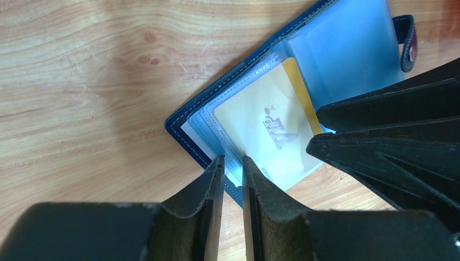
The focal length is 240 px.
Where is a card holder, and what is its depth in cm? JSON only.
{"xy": [340, 40], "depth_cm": 14.2}
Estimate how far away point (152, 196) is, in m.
0.14
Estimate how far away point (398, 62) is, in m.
0.16
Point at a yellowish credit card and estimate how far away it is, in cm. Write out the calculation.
Location: (267, 119)
Edge pixels: (243, 154), (312, 106)
Size in the image = √((312 - 243)² + (154 - 106)²) = 84 px
True size ≈ 5.3 cm
Depth = focal length · true size / size in the image = 240 · 5.3 / 84 = 15.1 cm
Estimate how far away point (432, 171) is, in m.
0.10
